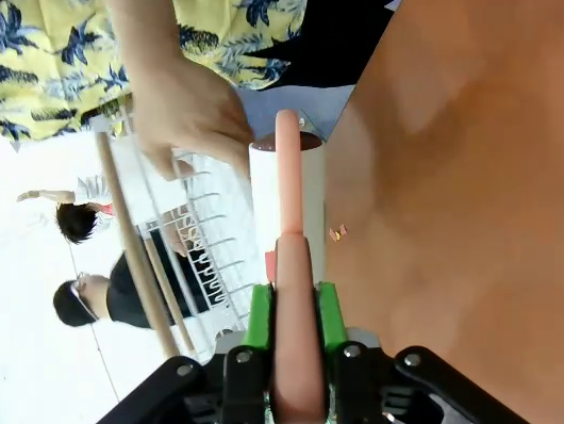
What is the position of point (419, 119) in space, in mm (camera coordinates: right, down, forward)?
(181, -122, 478)

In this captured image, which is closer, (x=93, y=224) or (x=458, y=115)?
(x=458, y=115)

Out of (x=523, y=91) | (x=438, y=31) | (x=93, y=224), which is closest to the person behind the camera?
(x=523, y=91)

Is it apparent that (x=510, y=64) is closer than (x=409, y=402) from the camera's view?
No

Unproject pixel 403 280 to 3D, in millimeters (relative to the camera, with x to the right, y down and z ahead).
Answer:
(206, 117, 627)

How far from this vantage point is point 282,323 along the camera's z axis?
0.426 feet

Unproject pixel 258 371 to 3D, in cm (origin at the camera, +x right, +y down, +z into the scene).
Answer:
(-0.7, 4.4, 10.2)

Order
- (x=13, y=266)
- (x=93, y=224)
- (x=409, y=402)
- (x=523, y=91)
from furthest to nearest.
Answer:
1. (x=13, y=266)
2. (x=93, y=224)
3. (x=523, y=91)
4. (x=409, y=402)

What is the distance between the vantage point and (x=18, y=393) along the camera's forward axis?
3.77m

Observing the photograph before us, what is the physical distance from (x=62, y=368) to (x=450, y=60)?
17.142 ft

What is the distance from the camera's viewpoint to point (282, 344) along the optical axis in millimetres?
122

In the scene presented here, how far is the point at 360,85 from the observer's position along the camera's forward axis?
57.5 cm

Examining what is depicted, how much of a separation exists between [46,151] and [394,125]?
4.10 meters

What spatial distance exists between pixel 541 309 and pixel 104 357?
499.1 centimetres

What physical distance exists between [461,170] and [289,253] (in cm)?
35.8

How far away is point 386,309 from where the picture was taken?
2.332 feet

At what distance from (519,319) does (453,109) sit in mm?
270

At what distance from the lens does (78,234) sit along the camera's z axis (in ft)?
6.62

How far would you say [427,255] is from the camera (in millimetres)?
549

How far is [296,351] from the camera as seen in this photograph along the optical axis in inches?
4.65

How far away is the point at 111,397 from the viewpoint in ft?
13.52

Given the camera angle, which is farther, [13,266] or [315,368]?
[13,266]

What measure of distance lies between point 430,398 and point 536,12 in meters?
0.35
